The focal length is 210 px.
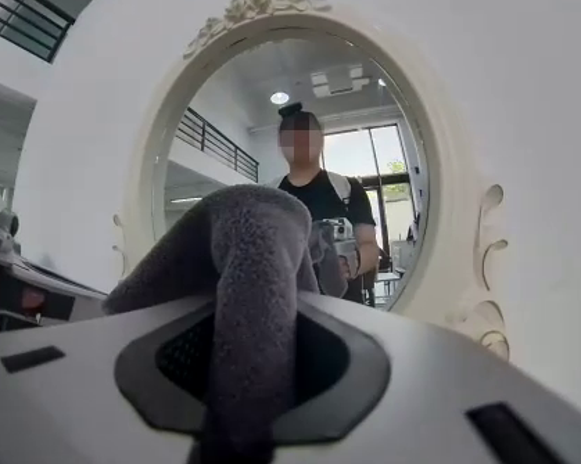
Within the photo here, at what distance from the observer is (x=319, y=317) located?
0.084 meters

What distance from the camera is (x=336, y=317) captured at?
84 mm

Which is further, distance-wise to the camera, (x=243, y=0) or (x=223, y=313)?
(x=243, y=0)

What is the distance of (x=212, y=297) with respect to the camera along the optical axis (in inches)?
3.78

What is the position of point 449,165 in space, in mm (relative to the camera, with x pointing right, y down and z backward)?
(181, -65, -204)

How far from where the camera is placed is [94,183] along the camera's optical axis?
0.347 metres

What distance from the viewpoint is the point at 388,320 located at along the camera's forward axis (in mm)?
82

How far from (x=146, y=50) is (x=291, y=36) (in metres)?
0.361

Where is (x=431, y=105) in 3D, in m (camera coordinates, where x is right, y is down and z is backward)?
(0.178, -0.141, -0.205)

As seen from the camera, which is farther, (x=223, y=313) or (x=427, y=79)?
(x=427, y=79)

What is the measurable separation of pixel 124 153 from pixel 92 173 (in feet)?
0.435

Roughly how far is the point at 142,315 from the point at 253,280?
0.048 m

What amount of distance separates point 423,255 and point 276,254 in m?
0.207

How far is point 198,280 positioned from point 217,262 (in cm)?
1.8

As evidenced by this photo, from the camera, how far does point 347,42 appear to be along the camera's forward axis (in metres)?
0.255

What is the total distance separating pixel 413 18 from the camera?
20.3 centimetres

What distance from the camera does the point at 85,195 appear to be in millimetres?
356

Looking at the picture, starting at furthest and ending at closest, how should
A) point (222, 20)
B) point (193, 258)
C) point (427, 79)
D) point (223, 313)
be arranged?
point (222, 20), point (427, 79), point (193, 258), point (223, 313)

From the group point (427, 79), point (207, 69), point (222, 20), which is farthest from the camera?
point (207, 69)

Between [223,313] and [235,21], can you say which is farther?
[235,21]

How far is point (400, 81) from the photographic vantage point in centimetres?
22.5

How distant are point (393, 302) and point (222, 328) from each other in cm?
23.2

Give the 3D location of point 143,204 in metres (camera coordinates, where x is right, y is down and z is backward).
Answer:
(-0.268, -0.042, -0.324)
